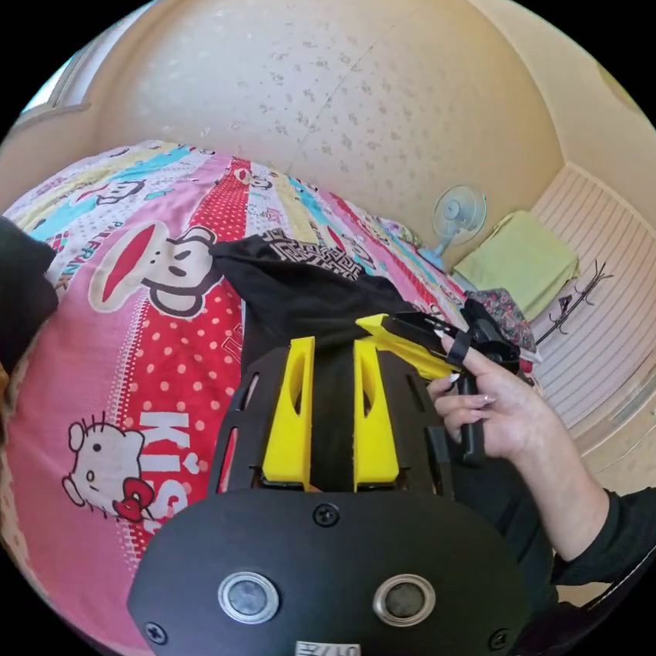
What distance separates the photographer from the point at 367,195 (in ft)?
4.578

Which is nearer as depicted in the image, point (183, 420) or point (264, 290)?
point (183, 420)

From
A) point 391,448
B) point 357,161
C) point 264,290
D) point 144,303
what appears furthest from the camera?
point 357,161

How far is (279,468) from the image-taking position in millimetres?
59

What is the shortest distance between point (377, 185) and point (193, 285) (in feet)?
5.130

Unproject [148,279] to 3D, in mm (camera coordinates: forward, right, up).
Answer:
(197, -203, 59)

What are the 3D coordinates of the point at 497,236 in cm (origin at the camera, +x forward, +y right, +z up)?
(186.3, 185.4, 105.7)

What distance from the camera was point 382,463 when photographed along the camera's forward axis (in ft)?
0.198

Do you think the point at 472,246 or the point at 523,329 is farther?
the point at 472,246

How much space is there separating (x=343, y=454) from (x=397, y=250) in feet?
3.482

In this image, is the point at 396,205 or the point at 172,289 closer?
the point at 172,289

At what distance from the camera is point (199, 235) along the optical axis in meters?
0.297

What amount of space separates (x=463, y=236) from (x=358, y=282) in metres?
1.350

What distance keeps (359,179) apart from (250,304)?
4.833 feet

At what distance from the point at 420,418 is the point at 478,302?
953 mm

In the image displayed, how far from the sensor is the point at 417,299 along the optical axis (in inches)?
24.86

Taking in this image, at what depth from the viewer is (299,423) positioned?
0.242 feet

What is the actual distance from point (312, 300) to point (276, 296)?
0.048m

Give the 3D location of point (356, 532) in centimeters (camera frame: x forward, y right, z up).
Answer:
(3.8, 0.6, -4.9)

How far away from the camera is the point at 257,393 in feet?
0.278

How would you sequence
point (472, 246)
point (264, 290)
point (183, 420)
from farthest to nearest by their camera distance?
point (472, 246)
point (264, 290)
point (183, 420)

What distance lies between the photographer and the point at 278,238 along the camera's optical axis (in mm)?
360

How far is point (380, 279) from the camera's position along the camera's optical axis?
49.2 centimetres
